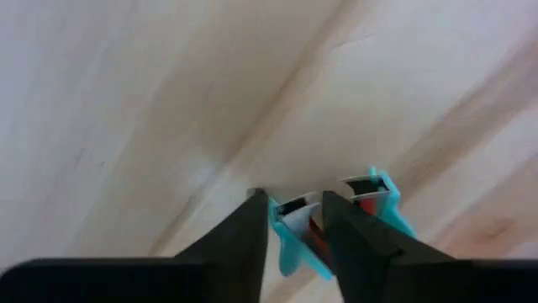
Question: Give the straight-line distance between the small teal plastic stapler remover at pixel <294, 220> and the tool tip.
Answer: Approximately 8 mm

